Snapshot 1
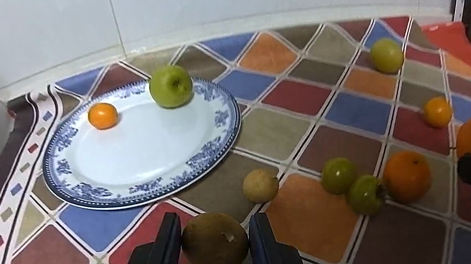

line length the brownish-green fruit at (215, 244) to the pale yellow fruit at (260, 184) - 11.1 cm.
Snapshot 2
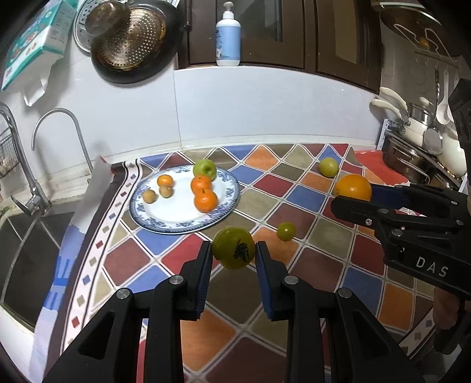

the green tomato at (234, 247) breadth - 2.8 cm.
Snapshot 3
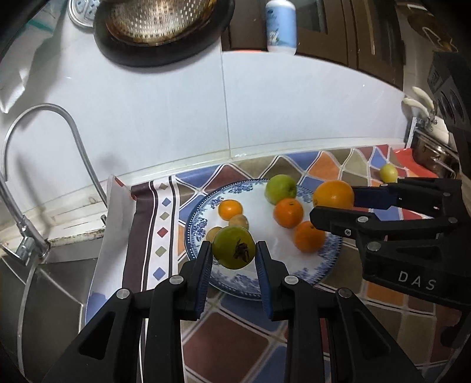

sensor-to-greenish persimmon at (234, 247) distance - 10.4 cm.
